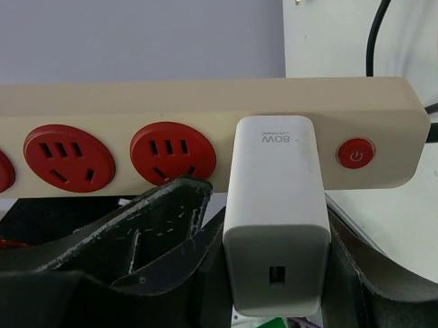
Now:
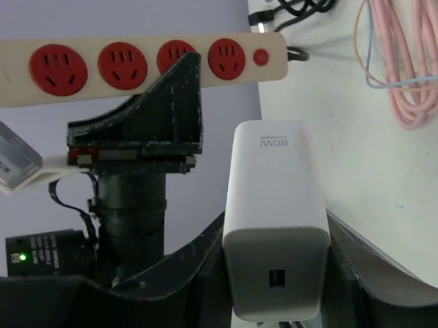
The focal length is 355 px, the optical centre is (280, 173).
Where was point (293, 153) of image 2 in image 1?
moved
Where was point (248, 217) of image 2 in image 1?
moved
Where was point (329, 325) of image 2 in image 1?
on the gripper
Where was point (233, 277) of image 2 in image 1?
on the gripper
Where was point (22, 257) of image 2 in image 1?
moved
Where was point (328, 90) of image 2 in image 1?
hidden
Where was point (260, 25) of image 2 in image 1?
out of view
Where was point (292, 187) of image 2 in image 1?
moved
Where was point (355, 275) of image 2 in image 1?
on the gripper
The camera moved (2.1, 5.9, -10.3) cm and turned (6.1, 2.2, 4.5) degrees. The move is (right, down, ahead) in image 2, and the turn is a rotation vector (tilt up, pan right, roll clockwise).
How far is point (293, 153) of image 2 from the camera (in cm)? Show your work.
Match in image 1: it moved, so can't triangulate
Estimated depth ≈ 12.5 cm
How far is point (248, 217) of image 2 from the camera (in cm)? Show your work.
Match in image 1: it moved, so can't triangulate
Estimated depth ≈ 10.2 cm
